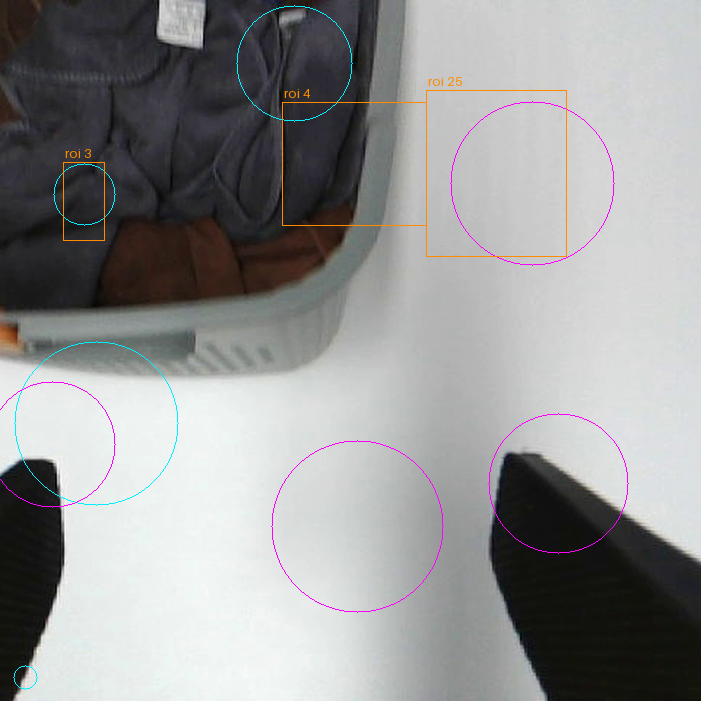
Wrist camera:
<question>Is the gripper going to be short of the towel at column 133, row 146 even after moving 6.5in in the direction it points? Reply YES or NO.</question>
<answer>YES</answer>
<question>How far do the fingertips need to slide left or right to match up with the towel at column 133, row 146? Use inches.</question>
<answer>3.0in left</answer>
